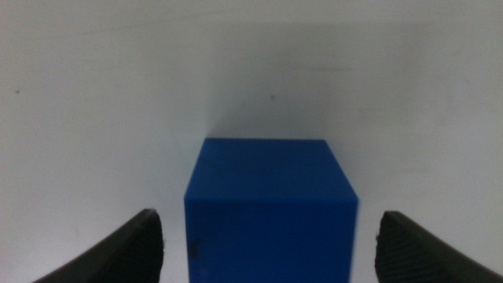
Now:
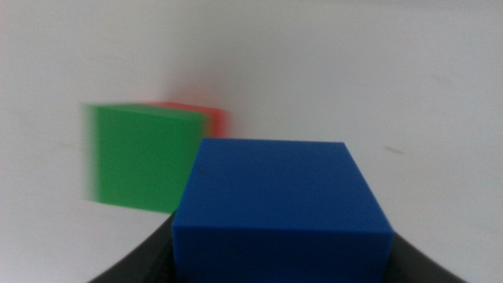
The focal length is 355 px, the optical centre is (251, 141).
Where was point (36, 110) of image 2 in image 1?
out of view
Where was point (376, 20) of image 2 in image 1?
out of view
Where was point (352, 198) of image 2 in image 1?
on the gripper
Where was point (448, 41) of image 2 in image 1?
out of view
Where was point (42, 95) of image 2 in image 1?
out of view
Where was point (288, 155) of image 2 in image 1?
moved
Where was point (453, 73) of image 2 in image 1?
out of view
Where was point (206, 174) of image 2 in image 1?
on the gripper
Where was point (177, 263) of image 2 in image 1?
on the gripper
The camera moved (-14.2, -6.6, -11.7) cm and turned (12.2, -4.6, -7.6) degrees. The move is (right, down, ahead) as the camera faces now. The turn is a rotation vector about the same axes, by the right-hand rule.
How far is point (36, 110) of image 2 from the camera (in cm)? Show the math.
Match in image 1: out of view, so can't triangulate
Depth ~ 27.7 cm
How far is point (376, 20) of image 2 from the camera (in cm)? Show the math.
Match in image 1: out of view, so can't triangulate
Depth ~ 24.1 cm
